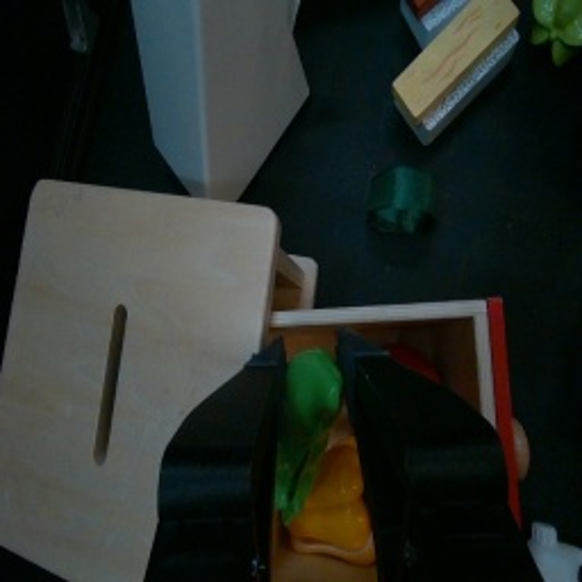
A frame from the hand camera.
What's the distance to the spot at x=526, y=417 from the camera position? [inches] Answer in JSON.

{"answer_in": 7.3}

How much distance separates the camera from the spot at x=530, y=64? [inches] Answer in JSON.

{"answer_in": 7.8}

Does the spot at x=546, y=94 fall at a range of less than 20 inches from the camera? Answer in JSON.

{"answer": true}

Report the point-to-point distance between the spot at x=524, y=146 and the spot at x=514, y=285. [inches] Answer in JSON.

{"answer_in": 2.3}

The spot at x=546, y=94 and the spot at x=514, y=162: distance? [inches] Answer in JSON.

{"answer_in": 1.3}

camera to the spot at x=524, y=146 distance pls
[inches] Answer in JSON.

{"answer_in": 7.7}

